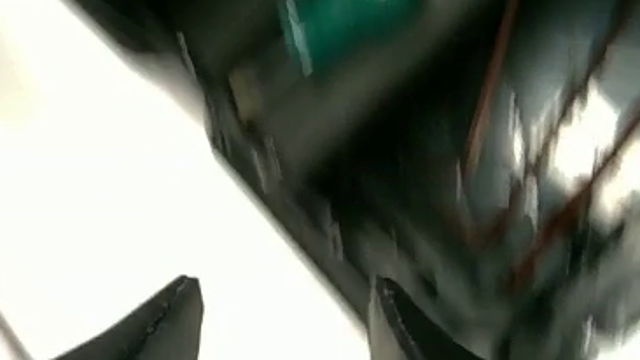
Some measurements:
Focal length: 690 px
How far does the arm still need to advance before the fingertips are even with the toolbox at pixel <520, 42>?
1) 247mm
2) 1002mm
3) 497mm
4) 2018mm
1)

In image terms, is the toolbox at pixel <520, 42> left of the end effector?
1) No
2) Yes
1)

